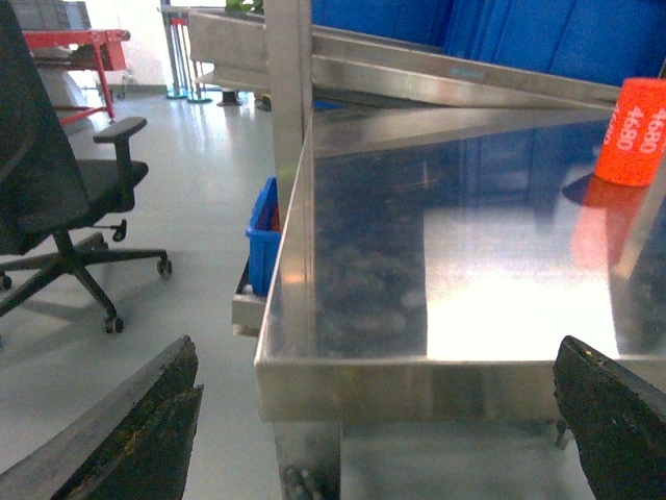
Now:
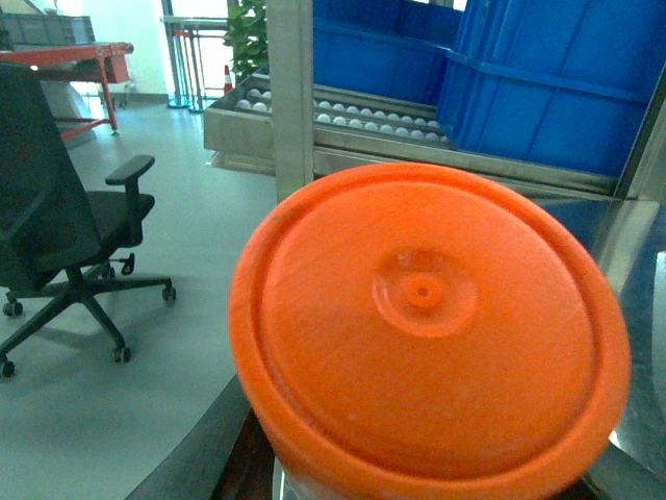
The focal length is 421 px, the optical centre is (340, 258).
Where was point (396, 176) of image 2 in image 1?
moved
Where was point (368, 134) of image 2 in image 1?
[372, 44]
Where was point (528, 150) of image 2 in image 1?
[548, 64]
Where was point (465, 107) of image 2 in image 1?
[478, 19]
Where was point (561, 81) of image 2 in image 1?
out of view
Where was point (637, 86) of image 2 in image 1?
out of view
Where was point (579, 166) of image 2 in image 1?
[604, 81]
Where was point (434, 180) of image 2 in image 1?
moved
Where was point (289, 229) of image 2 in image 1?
moved
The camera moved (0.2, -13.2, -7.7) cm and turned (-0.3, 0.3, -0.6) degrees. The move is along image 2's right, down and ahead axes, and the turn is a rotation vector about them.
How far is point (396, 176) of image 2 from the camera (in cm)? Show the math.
In image 1: it moved, so can't triangulate
Depth by eye ≈ 6.7 cm
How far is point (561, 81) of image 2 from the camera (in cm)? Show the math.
In image 1: out of view, so can't triangulate
Depth by eye ≈ 72.9 cm
